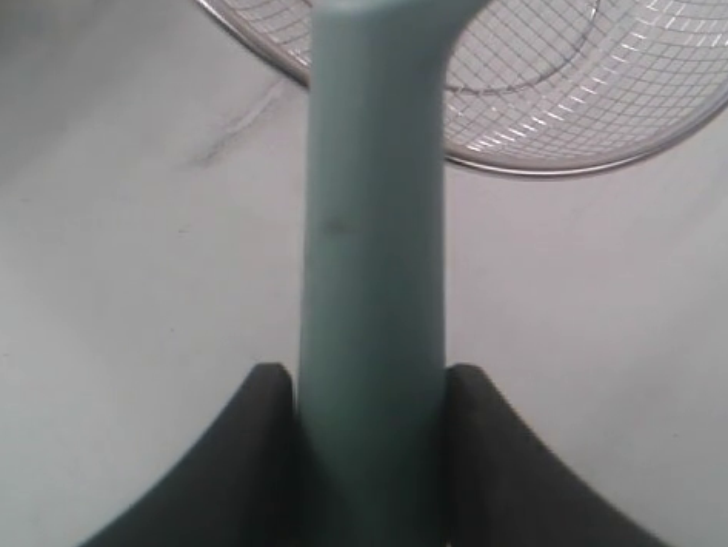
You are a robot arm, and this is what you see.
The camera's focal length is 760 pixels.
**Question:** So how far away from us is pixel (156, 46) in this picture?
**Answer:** 30cm

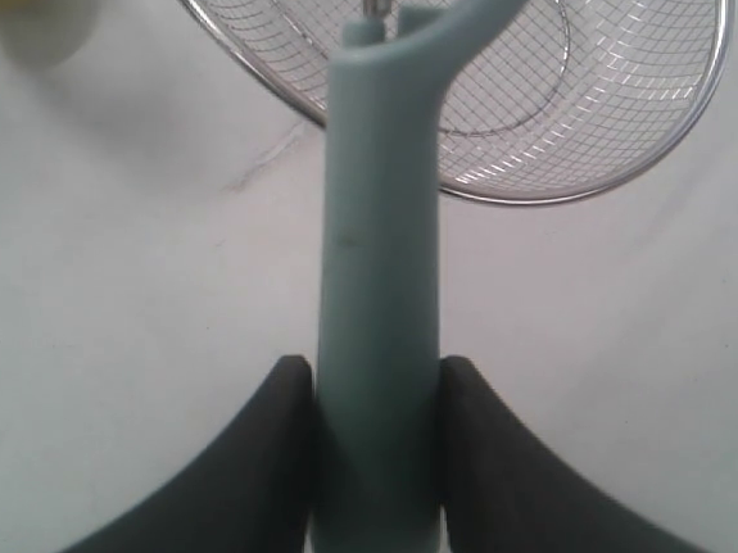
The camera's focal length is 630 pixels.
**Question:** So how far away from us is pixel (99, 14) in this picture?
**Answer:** 29cm

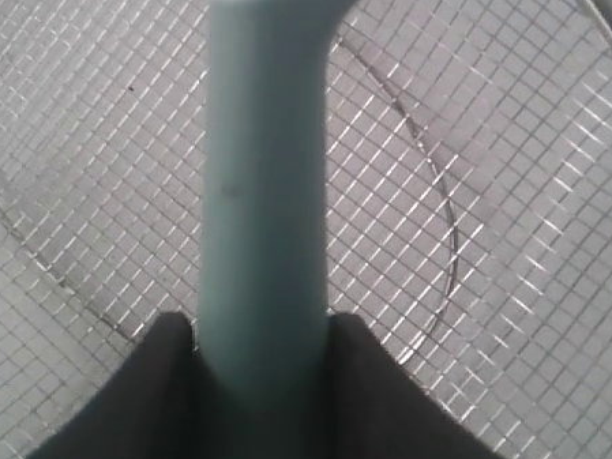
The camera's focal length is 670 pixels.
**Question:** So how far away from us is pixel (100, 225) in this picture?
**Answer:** 23cm

